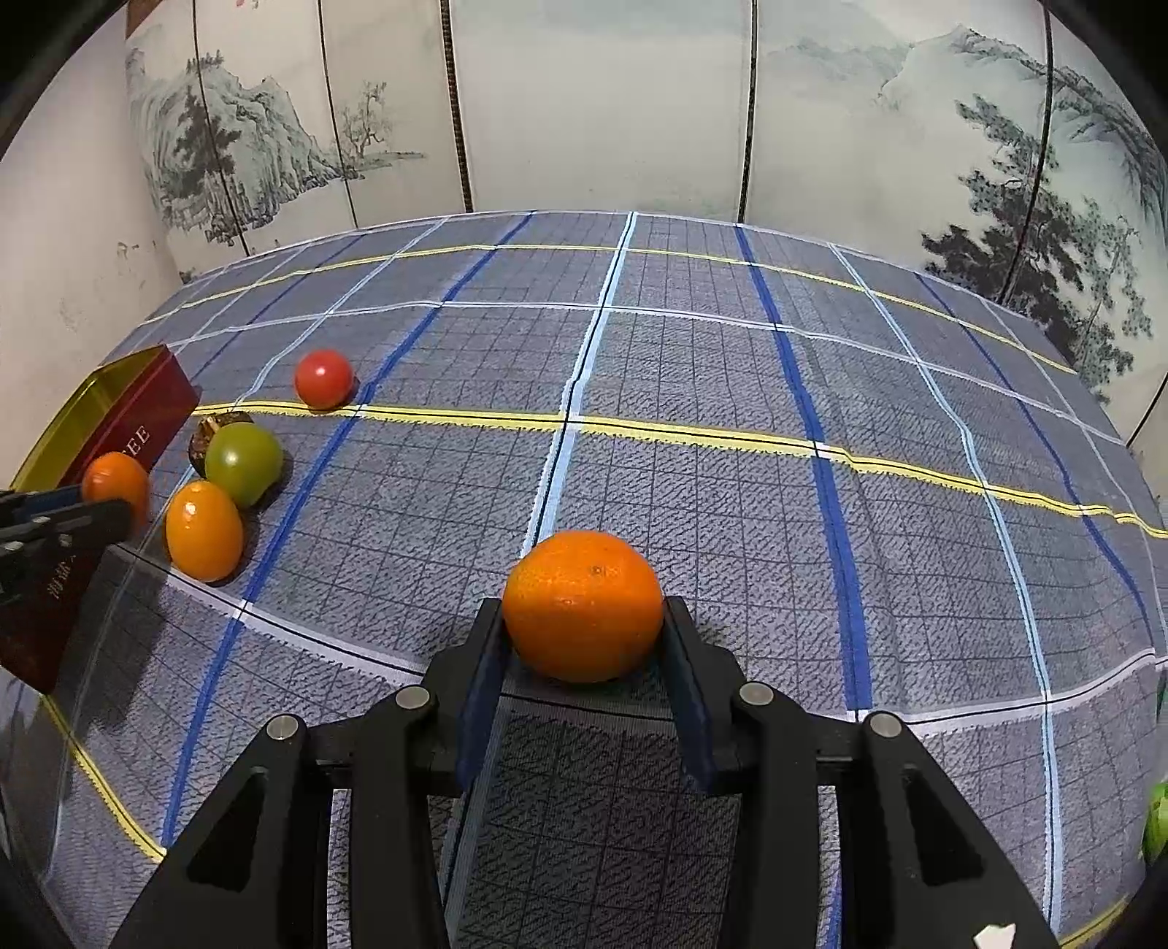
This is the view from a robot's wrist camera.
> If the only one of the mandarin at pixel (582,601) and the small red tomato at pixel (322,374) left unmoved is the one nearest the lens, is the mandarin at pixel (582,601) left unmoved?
yes
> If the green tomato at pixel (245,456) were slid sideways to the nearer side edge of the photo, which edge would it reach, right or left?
left
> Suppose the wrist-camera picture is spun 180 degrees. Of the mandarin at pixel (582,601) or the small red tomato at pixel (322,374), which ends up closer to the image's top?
the mandarin
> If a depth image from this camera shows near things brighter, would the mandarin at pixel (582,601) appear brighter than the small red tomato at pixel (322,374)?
yes
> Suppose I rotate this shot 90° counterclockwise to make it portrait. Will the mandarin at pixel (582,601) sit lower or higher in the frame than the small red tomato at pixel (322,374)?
higher
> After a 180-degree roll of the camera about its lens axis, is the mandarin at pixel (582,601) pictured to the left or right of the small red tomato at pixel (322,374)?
left
